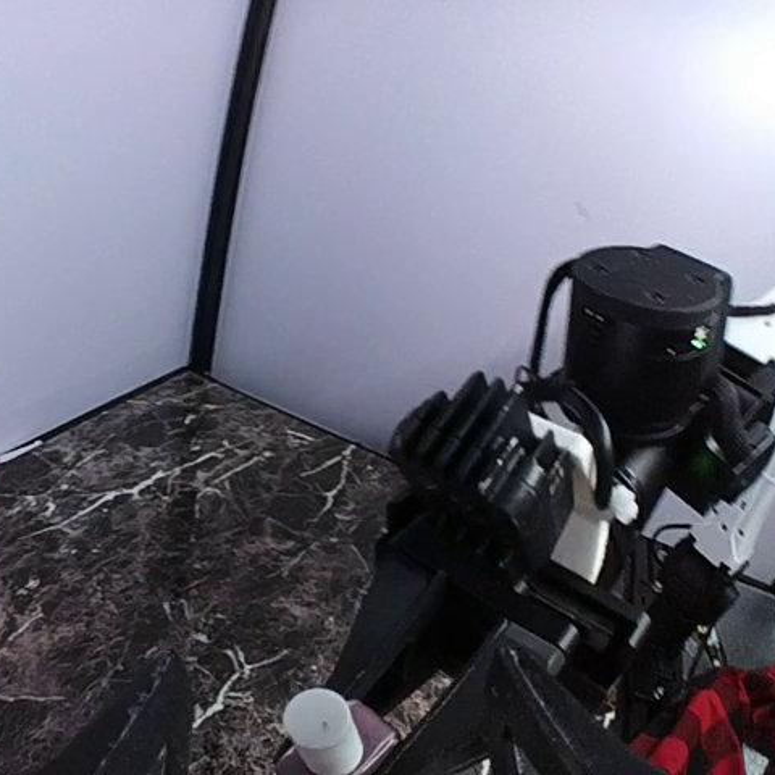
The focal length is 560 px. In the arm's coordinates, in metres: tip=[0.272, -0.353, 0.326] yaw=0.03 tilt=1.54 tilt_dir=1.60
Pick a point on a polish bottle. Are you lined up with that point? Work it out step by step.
Polish bottle: pixel (338, 735)
Where the gripper would land if lowered straight down: (308, 763)
Error right in the picture ≈ 0.006 m
Error up in the picture ≈ 0.008 m
Picture right, in the arm's axes = (cos(yaw), sin(yaw)) = (cos(0.03), sin(0.03)) = (1.000, 0.030)
Picture up, in the arm's axes = (-sin(yaw), cos(yaw)) = (-0.030, 1.000)
Move = error right × picture right + error up × picture up = 0.006 × (1.000, 0.030) + 0.008 × (-0.030, 1.000) = (0.006, 0.008) m
New position = tip + move = (0.272, -0.353) + (0.006, 0.008) = (0.278, -0.345) m
Distance to move = √(0.006² + 0.008²) = 0.010 m
Lined up (within 0.02 m)? 0.010 < 0.02, so yes
